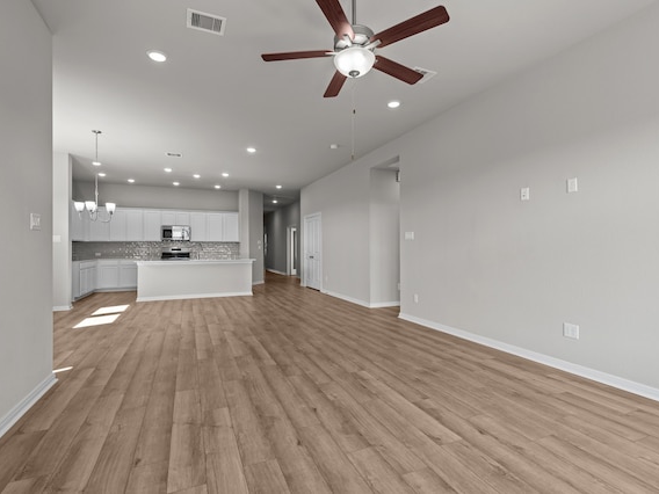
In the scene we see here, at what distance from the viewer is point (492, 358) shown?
3427 mm

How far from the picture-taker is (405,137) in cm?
538

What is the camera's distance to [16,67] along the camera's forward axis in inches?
88.7

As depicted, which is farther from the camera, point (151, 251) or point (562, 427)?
point (151, 251)

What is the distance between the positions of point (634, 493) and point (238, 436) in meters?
2.03

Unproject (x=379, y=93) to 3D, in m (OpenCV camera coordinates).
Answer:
(0.60, -1.83, 3.90)

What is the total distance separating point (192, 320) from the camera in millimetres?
5347

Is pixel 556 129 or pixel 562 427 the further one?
pixel 556 129

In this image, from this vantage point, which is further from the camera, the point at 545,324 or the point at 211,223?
the point at 211,223

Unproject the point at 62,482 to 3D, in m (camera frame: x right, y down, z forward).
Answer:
(-1.30, 1.15, 1.60)

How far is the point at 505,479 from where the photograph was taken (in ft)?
5.30

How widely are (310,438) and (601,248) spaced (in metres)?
2.87

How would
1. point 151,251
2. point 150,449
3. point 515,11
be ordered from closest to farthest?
1. point 150,449
2. point 515,11
3. point 151,251

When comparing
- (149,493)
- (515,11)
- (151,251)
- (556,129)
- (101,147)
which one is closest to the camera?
(149,493)

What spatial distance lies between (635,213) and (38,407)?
15.8ft

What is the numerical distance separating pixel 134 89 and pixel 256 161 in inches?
127

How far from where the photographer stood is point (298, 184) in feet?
31.4

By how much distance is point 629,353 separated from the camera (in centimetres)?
268

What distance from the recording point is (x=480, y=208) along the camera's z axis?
400 cm

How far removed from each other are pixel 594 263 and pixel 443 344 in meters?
1.76

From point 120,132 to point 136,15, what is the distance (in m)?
3.19

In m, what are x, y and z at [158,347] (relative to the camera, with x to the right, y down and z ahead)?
(-2.03, 1.19, 3.88)

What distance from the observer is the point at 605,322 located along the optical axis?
2833 mm
